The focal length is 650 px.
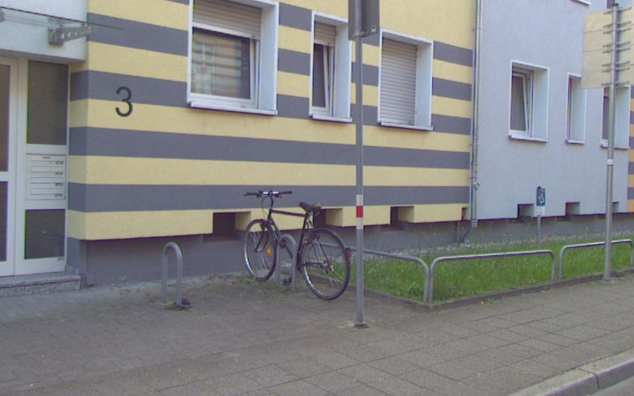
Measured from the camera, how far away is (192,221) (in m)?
7.34

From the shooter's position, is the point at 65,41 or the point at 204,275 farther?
the point at 204,275

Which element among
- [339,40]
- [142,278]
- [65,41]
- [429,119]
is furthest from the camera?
[429,119]

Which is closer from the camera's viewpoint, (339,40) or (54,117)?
(54,117)

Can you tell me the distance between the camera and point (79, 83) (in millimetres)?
6502

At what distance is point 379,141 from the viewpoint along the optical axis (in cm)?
945

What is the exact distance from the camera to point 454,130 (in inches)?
422

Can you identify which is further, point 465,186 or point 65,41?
point 465,186

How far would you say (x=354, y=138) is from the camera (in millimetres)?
9100

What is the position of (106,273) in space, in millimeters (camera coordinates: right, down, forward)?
(-2232, 767, 6779)

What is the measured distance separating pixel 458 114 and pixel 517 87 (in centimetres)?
294

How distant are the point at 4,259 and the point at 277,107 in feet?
11.6

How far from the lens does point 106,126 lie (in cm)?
651

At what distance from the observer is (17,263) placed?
6440 millimetres

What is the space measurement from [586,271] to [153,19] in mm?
6307

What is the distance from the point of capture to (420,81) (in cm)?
1039

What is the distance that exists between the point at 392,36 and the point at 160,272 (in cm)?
510

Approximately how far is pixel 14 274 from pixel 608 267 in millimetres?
7324

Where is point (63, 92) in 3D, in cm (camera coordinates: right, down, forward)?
(-265, -106, 663)

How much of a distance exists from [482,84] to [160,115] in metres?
6.15

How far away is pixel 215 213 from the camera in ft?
26.0

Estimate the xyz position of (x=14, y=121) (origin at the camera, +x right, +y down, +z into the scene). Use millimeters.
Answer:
(-3020, -734, 6326)

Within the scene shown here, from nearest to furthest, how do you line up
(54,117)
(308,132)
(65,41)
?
(65,41), (54,117), (308,132)
